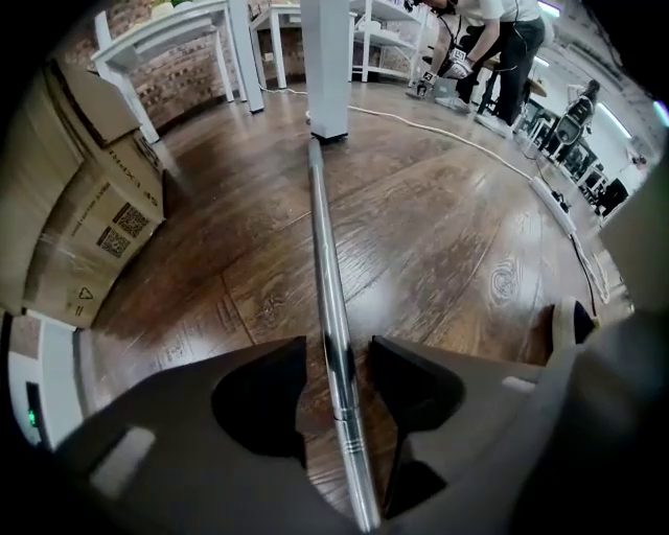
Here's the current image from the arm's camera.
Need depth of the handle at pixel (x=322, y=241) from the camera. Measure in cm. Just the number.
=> 14.8
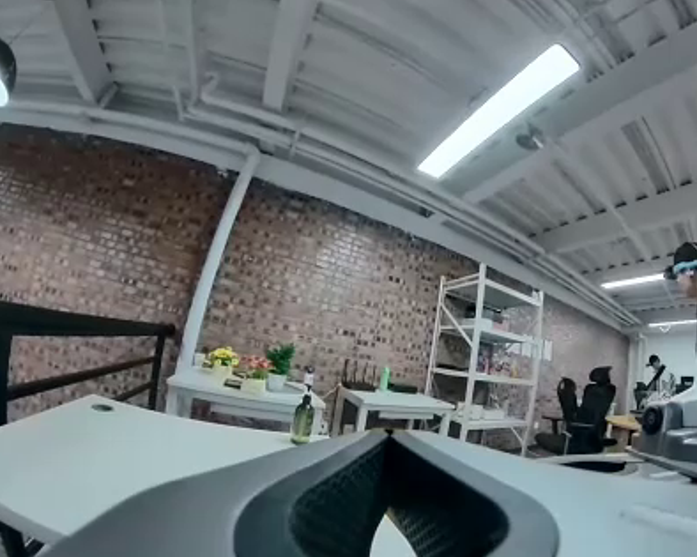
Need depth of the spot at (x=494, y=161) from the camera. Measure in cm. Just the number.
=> 220.5
